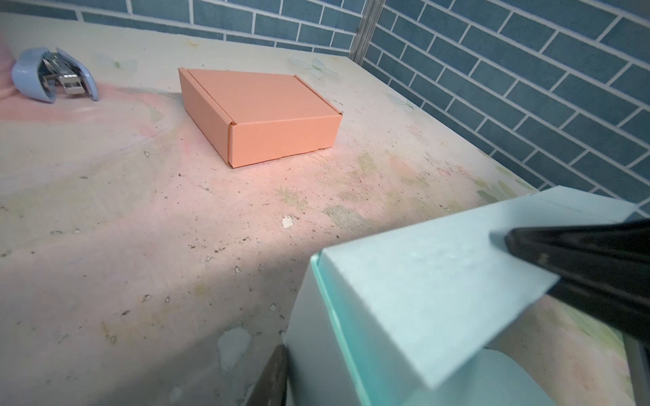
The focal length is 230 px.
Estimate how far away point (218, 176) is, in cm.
21.5
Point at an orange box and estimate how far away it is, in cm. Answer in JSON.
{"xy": [262, 117], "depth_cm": 22.1}
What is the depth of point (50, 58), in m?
0.21
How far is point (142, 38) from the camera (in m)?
0.34
